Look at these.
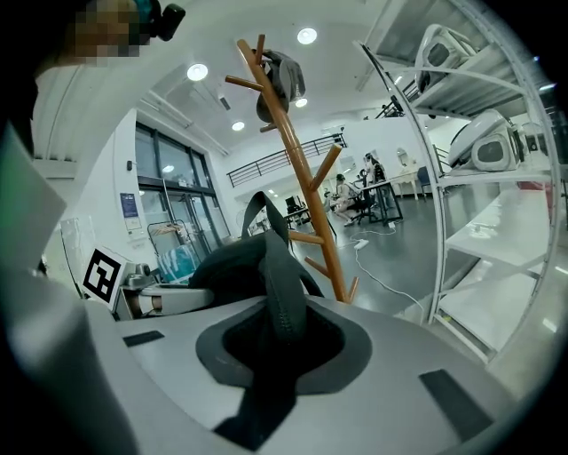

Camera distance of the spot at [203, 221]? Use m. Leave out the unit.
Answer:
3.91
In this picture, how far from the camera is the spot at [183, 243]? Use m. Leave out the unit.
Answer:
2.76
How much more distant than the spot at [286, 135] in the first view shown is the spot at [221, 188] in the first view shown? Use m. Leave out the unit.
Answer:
4.76
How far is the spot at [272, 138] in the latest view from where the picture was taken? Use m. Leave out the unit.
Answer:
5.51
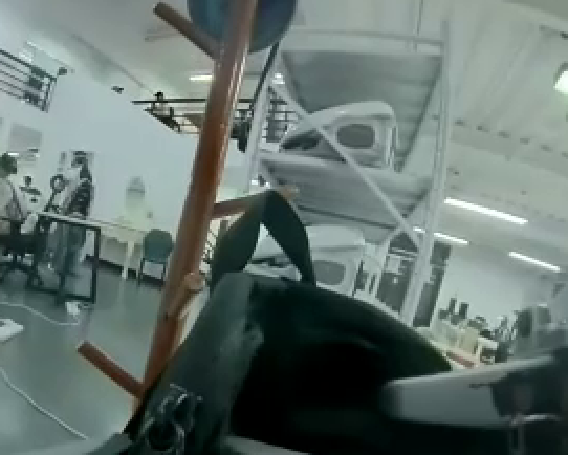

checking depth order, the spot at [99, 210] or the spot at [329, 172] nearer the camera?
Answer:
spot at [329, 172]
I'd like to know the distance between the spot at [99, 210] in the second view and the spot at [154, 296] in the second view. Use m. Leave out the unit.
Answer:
2.01
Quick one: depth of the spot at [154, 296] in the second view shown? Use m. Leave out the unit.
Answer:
3.39
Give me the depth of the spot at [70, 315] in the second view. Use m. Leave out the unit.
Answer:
1.93
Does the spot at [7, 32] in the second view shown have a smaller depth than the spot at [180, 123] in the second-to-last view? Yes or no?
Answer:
No
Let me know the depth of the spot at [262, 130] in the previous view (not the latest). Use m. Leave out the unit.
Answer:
0.31
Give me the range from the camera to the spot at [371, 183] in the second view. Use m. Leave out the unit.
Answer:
1.00
